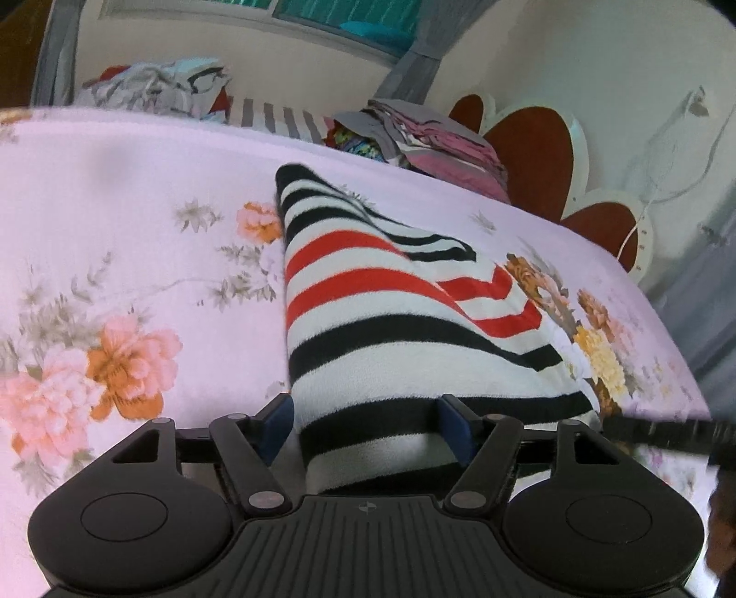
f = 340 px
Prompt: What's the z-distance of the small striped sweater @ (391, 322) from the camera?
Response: 175 mm from the camera.

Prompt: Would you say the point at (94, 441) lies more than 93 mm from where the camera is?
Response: Yes

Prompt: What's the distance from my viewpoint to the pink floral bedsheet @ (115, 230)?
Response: 208 mm from the camera.

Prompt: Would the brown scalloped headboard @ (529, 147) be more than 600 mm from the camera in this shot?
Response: Yes

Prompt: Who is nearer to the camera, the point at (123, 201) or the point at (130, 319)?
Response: Going with the point at (130, 319).

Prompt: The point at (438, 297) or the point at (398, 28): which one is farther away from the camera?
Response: Probably the point at (398, 28).

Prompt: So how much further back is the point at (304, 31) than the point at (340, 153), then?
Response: 775 mm.

